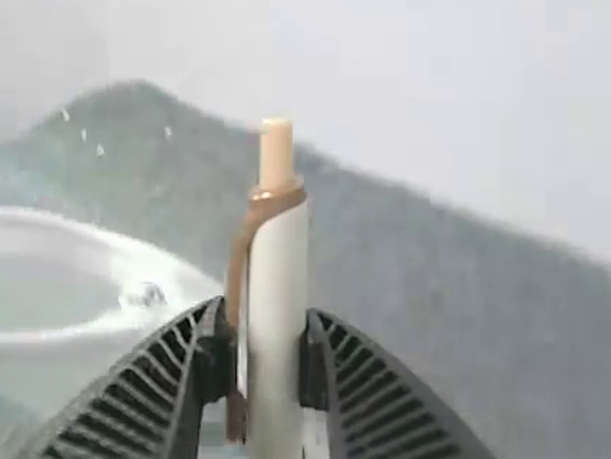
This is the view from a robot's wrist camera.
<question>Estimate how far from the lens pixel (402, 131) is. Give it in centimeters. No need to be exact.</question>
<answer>54 cm.</answer>
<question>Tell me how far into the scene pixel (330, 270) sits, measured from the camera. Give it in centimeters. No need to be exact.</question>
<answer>49 cm.</answer>
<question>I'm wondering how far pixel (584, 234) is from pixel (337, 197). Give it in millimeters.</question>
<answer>198 mm.</answer>
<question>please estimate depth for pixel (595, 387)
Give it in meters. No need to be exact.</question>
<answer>0.40 m.</answer>
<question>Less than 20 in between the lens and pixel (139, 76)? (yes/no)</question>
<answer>No.</answer>
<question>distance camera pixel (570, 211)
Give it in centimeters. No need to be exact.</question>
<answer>48 cm.</answer>
